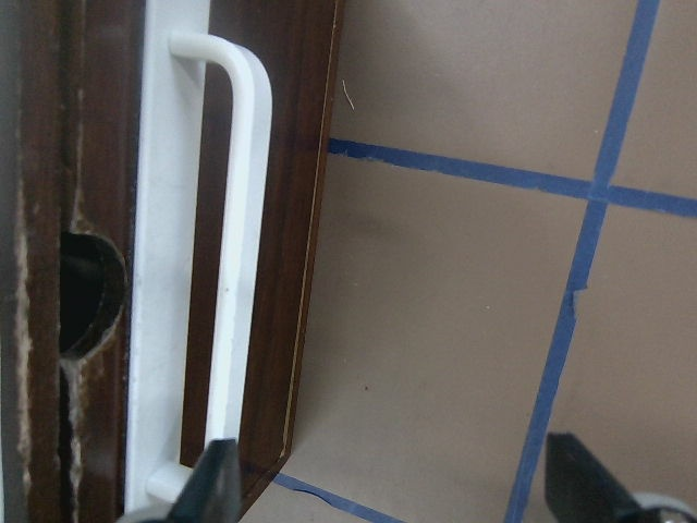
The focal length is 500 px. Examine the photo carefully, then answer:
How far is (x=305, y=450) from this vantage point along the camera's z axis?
1.185 feet

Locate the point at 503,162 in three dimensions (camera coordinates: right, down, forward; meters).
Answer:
(0.085, -0.054, 0.287)

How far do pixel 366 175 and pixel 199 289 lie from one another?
143mm

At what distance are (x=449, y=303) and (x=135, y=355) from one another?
19.1cm

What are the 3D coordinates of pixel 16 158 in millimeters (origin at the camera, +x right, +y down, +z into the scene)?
(-85, -25, 126)

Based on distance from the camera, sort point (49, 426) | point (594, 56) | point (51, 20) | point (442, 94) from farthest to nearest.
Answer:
point (442, 94), point (594, 56), point (49, 426), point (51, 20)

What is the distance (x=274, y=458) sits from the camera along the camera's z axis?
34.1 centimetres

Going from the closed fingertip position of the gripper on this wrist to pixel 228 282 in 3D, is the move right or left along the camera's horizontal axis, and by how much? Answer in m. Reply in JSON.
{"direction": "left", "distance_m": 0.051}

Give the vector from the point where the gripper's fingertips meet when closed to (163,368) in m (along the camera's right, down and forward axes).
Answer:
(-0.082, -0.019, 0.028)

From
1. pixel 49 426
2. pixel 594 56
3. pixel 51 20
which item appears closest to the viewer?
pixel 51 20

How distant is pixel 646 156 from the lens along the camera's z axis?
263mm

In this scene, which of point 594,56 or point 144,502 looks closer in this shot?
point 144,502

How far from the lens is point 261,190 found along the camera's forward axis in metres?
0.158

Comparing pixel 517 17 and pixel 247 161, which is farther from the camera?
pixel 517 17

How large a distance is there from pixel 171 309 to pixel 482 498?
0.245 m

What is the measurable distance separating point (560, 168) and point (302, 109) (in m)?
0.145

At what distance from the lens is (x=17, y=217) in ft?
0.425

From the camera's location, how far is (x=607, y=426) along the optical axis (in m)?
0.291

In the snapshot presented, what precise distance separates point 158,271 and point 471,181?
189 mm

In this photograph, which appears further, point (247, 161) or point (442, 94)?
point (442, 94)

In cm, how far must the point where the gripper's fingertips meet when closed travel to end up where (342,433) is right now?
20.0

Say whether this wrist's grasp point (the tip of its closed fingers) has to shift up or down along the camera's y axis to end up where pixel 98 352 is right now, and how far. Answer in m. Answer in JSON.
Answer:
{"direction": "up", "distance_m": 0.030}

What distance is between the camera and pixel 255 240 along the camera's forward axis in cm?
16.3

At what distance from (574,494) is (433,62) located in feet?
0.783

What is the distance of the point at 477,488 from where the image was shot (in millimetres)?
323

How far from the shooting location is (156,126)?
0.155m

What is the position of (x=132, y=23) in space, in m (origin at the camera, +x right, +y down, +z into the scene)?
(-0.064, -0.068, 0.145)
